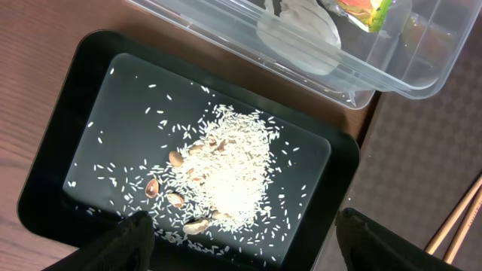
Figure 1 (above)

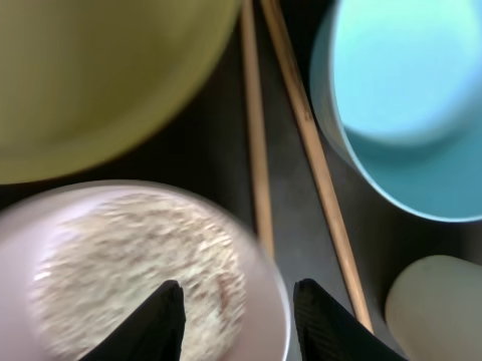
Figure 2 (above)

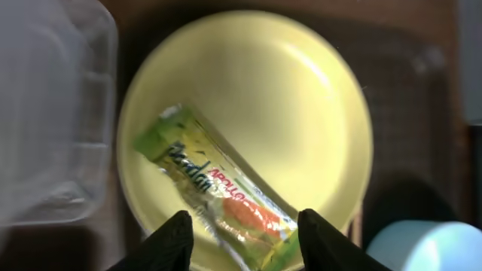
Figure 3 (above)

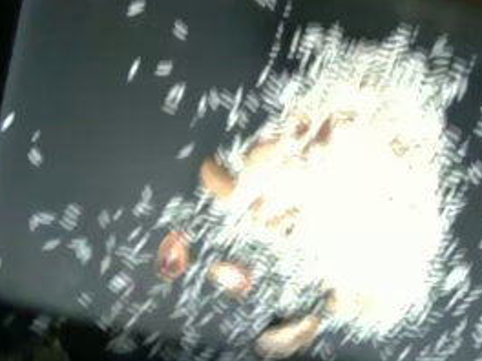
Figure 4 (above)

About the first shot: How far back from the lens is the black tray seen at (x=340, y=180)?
25.7 centimetres.

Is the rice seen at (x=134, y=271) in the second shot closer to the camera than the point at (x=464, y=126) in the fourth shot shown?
Yep.

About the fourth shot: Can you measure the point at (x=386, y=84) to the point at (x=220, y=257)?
10.3 centimetres.

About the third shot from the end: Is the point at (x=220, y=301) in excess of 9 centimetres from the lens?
Yep.

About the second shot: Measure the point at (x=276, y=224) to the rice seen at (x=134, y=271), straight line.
7.3 centimetres.

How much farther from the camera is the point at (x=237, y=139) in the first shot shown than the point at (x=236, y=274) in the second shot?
9.8 centimetres.

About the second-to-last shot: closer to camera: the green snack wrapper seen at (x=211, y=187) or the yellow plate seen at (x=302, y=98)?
The green snack wrapper.

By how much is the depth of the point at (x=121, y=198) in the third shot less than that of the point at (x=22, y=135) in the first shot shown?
7.5 centimetres.

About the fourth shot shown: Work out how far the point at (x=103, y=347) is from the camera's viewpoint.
27.9 centimetres.

